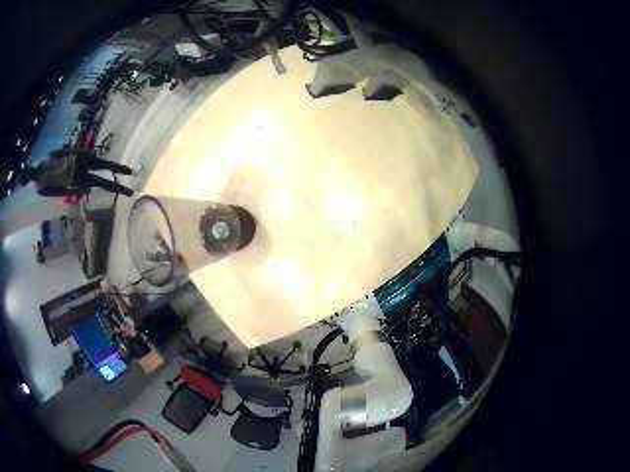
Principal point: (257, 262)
Operator: how far away is point (188, 305) from the camera in this shot
Measure in metres. Reply in plain English.
Robot: The camera is 1.660 m from point (188, 305).
Operator: Let me check the distance from point (184, 146) to point (188, 305). Measure in metres. Reply in plain English.
Robot: 1.699 m
Operator: Is the gap between the camera and point (184, 146) smaller than 0.6 m?
Robot: Yes.
Operator: what is distance between point (310, 321) and point (205, 176)
Measure in metres. Reply in plain English.
Robot: It's about 0.520 m.
Operator: is point (239, 152) nearer to camera compared to point (310, 321)
Robot: Yes.
Operator: How far does point (132, 211) lie from the point of view of this shot, in metres? Reply in plain English.
Robot: I'd say 0.154 m.
Operator: I want the one farther from the camera, point (205, 176) or point (166, 307). Reply in plain English.
Robot: Point (166, 307), I'd say.
